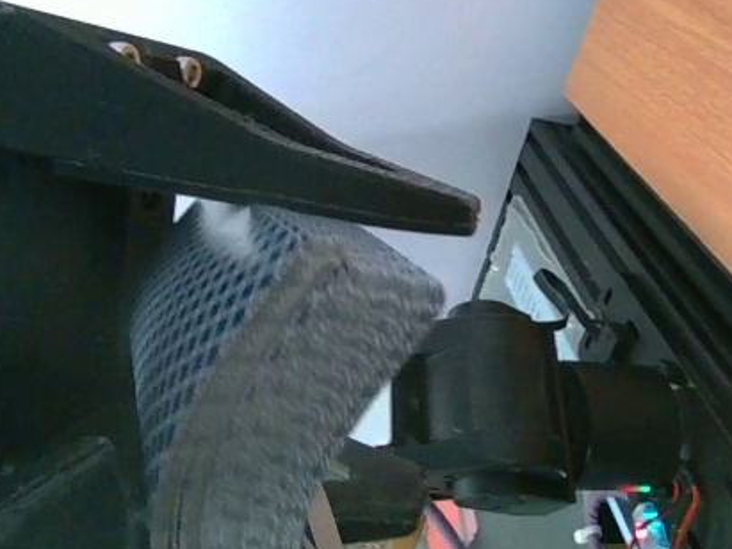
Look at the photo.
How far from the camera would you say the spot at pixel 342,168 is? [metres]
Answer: 0.106 m
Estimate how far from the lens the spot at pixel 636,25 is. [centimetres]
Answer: 41.4 cm
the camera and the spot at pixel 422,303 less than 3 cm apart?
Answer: No
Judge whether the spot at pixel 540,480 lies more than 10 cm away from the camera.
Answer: Yes
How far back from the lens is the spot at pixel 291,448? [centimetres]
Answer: 6.7 cm
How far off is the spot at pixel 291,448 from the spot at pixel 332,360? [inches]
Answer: 0.4 in
